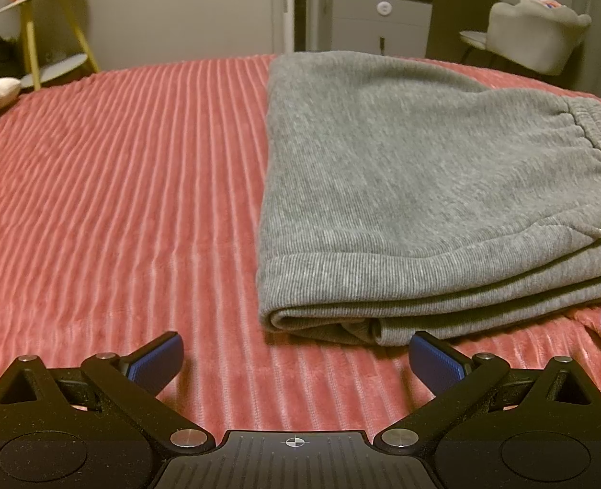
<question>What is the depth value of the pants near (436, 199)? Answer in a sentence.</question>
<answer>The pants near (436, 199) appears at a camera distance of 184 millimeters.</answer>
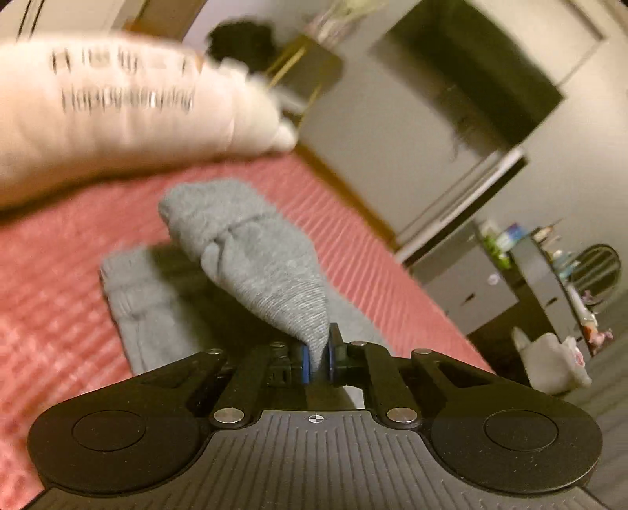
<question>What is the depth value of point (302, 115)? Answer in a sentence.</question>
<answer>Point (302, 115) appears at a camera distance of 1751 millimeters.</answer>
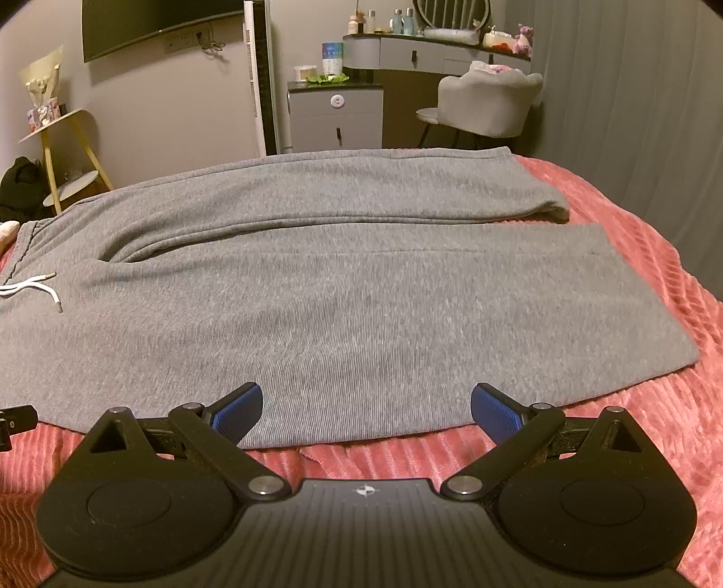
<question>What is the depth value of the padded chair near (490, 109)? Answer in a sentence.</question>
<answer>The padded chair near (490, 109) appears at a camera distance of 1211 millimeters.</answer>
